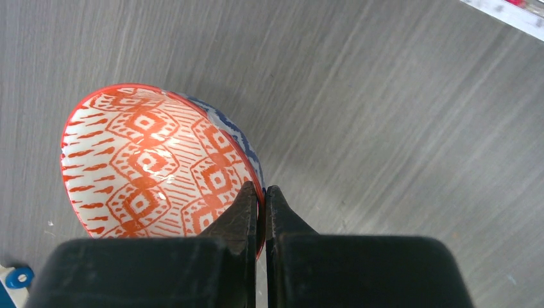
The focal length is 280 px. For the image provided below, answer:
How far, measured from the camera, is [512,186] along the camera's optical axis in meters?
0.195

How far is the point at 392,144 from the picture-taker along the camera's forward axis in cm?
20.9

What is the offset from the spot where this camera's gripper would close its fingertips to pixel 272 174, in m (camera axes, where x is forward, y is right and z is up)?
(0.094, 0.006, 0.003)

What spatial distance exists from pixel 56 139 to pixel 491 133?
40.3 centimetres

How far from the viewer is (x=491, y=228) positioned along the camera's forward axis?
20.7 cm

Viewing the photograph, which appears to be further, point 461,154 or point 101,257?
point 461,154

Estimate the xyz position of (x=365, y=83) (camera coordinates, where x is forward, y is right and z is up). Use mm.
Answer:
(202, 71, 54)

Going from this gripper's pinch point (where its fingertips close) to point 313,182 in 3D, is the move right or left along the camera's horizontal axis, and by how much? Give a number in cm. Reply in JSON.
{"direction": "right", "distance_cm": 4.1}

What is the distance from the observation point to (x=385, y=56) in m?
0.194

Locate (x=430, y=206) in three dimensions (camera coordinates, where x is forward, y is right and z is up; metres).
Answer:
(0.215, 0.126, -0.038)

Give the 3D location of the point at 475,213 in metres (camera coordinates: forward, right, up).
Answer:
(0.207, 0.156, -0.042)

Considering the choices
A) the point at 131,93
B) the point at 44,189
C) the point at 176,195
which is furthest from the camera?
the point at 44,189

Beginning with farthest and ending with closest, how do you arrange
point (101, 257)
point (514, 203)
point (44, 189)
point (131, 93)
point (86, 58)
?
point (44, 189) → point (86, 58) → point (514, 203) → point (131, 93) → point (101, 257)

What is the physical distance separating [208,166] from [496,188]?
20.5 cm

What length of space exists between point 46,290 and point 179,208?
0.493ft

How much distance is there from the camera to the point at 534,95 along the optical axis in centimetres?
17.7

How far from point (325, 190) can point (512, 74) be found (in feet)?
0.485

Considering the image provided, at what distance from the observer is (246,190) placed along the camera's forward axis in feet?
0.428

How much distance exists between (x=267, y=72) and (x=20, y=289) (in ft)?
1.501

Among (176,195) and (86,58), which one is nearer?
(176,195)

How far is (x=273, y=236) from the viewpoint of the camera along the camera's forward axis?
0.081 meters

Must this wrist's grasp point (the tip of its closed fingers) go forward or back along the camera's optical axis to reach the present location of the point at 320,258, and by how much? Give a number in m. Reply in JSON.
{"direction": "back", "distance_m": 0.117}

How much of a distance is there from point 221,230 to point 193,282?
0.054 meters

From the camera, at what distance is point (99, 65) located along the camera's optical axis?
0.849ft

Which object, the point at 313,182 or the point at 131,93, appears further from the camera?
the point at 313,182

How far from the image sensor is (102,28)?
24.6cm

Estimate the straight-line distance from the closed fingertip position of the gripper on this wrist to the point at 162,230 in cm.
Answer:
7.2
